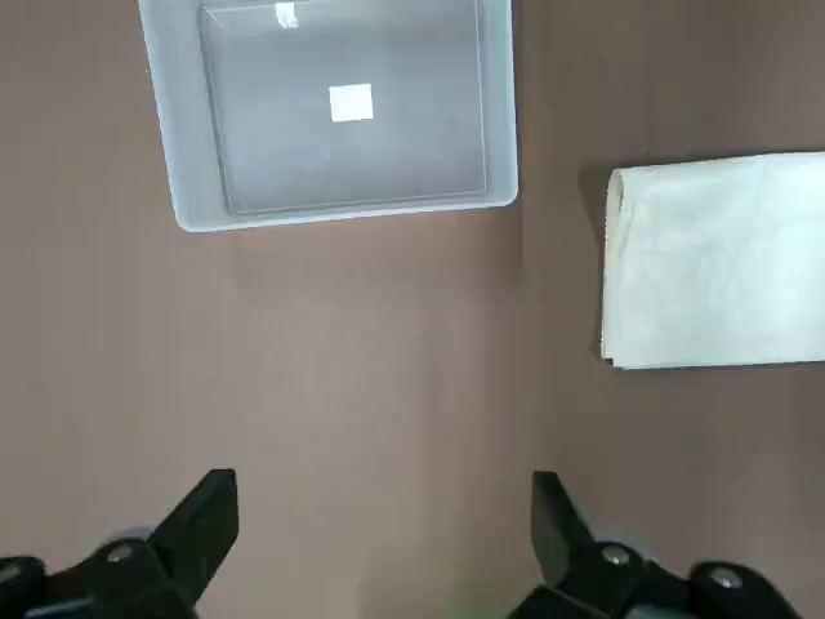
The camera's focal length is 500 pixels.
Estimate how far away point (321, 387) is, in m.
0.605
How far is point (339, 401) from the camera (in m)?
0.608
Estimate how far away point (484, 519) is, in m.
0.636
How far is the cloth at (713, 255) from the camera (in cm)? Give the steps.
Actual size ≈ 22.8 cm
Opposite edges: (713, 161), (713, 364)
Apparent size = 364 − 161 = 203 px
Depth = focal length × actual size ÷ apparent size = 500 × 22.8 ÷ 203 = 56.2 cm
